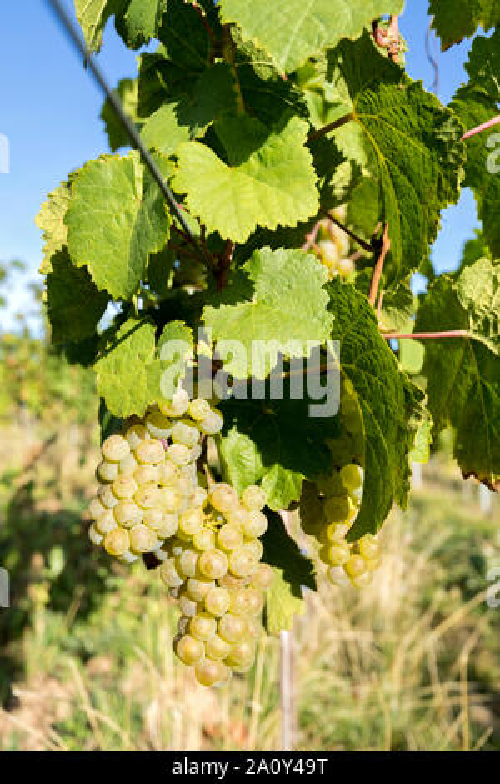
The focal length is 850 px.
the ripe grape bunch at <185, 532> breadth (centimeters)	9.4
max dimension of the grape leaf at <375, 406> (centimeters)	13.4
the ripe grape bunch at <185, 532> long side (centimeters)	16.5
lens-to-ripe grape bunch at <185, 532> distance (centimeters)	51.7
